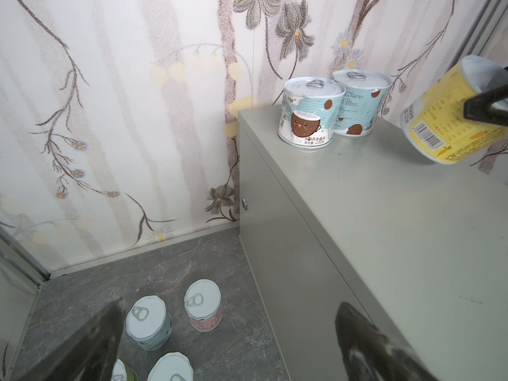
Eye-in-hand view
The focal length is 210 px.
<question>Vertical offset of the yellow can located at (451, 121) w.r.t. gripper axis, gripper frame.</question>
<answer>up by 2.0 inches</answer>
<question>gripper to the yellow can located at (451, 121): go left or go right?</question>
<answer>right</answer>
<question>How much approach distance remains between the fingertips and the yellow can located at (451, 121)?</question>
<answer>5.5 inches</answer>
